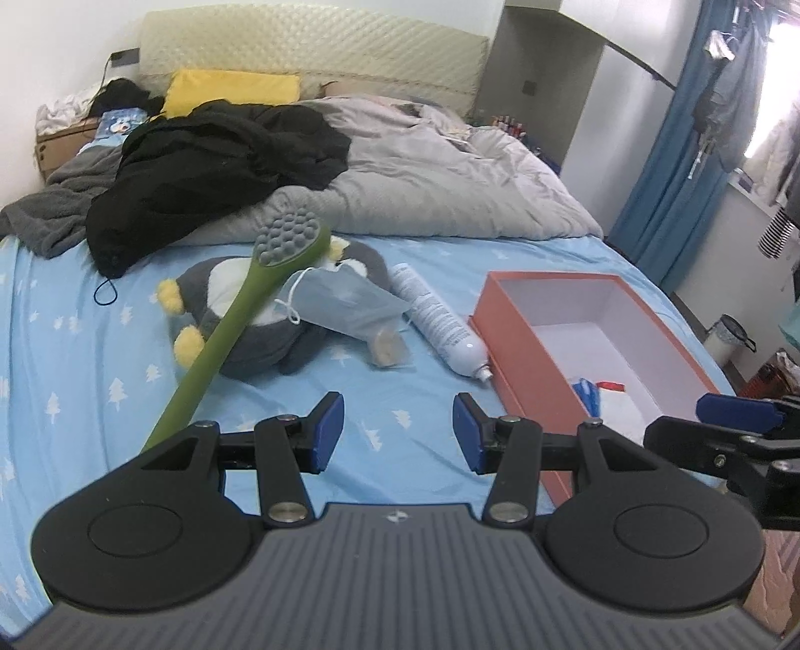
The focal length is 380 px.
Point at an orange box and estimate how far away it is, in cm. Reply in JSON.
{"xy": [515, 360], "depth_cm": 47.4}
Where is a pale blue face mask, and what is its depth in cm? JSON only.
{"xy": [345, 300], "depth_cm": 47.0}
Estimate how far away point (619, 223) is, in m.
2.24
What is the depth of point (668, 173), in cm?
183.4
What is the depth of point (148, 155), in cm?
53.5
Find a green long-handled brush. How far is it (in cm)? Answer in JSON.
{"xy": [225, 330], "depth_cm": 38.4}
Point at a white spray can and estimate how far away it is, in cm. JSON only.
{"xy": [435, 320], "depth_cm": 54.2}
